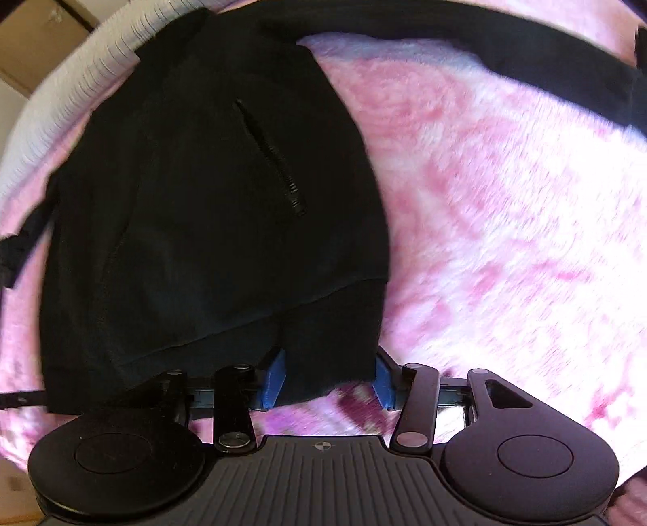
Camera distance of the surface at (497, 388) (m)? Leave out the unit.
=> 0.078
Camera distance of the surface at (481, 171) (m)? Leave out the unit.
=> 0.183
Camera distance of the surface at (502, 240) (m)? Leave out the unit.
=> 0.169
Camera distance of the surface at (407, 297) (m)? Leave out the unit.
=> 0.179
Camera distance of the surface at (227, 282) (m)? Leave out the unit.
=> 0.183
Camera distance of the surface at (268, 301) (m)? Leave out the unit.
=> 0.178
